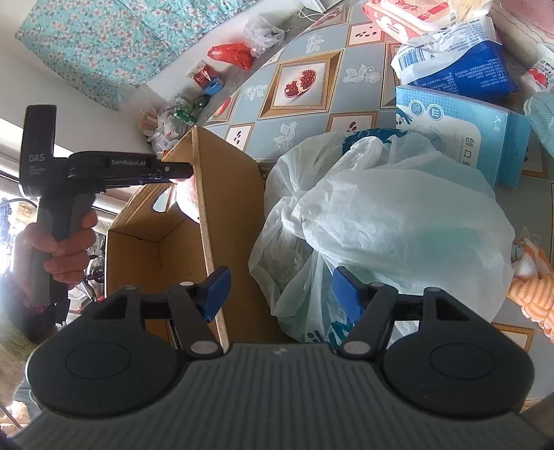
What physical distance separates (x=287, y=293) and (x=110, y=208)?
5.462 feet

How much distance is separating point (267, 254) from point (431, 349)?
0.17 meters

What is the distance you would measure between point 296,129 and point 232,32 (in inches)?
56.81

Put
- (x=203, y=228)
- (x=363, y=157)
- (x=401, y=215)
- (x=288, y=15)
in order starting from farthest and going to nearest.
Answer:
(x=288, y=15) → (x=203, y=228) → (x=363, y=157) → (x=401, y=215)

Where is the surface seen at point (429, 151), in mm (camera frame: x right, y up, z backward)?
(109, 46, -163)

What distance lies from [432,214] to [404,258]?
0.03m

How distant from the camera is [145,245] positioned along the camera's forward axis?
440 mm

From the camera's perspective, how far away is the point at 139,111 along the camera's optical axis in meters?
1.60

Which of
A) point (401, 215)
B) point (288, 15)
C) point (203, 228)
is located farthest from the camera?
point (288, 15)

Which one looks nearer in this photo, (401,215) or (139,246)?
(401,215)

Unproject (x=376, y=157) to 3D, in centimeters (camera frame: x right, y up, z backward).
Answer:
(6.4, 3.8, -16.3)

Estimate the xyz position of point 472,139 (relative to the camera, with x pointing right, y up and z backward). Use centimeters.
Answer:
(15.3, 6.0, -15.8)

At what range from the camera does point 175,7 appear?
1.04 meters

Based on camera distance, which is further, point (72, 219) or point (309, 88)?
point (309, 88)

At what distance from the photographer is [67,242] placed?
0.580 feet

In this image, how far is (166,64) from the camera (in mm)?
1371

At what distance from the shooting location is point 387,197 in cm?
13.0

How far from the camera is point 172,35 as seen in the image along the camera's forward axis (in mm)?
1201

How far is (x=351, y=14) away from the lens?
366 mm

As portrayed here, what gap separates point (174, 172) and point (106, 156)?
77mm

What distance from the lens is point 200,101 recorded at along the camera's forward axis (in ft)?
4.99

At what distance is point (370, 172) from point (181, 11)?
5.370 ft

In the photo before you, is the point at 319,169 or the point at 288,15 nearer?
the point at 319,169
